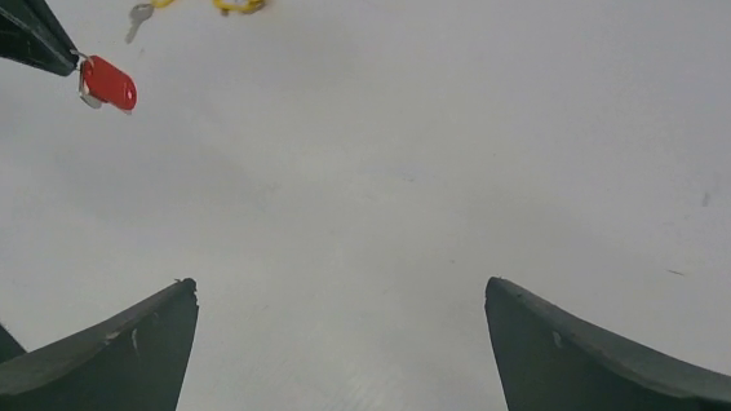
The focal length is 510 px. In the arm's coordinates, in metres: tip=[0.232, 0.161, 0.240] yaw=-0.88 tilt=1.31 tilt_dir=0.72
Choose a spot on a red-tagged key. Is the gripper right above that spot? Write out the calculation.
Red-tagged key: pixel (106, 82)
Spot straight below the gripper: (382, 392)
Error right in the picture ≈ -0.145 m
Error up in the picture ≈ 0.153 m
Picture right, in the arm's axes = (cos(yaw), sin(yaw)) = (cos(-0.88), sin(-0.88)) = (0.637, -0.771)
Picture up, in the arm's axes = (-sin(yaw), cos(yaw)) = (0.771, 0.637)
Move = error right × picture right + error up × picture up = -0.145 × (0.637, -0.771) + 0.153 × (0.771, 0.637) = (0.026, 0.209) m
Target = tip + move = (0.232, 0.161) + (0.026, 0.209) = (0.258, 0.370) m
Length of the move = √(0.026² + 0.209²) = 0.211 m
Lined up (within 0.02 m)? 0.211 ≥ 0.02, so no
